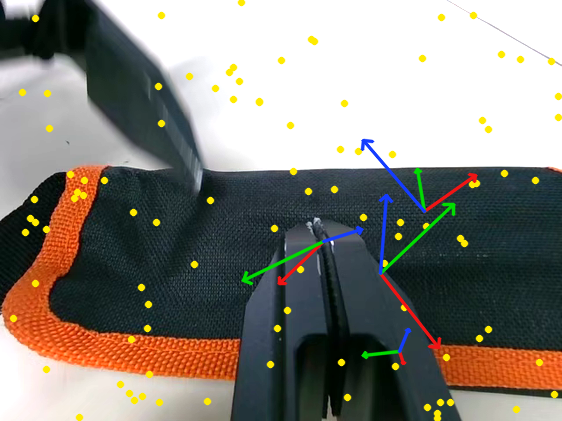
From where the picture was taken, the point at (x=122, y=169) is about 12.1 cm away.
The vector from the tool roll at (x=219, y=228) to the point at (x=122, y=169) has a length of 4.3 cm.
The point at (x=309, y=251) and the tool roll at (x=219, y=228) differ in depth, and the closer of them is the point at (x=309, y=251).
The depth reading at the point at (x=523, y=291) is 9.3 cm.
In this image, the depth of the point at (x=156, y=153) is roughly 11.3 cm.
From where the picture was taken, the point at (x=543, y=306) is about 9.0 cm away.
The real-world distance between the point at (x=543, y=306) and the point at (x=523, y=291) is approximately 0.5 cm.
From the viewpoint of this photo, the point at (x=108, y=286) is 10.1 cm away.
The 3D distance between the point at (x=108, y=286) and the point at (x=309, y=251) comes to 6.4 cm.
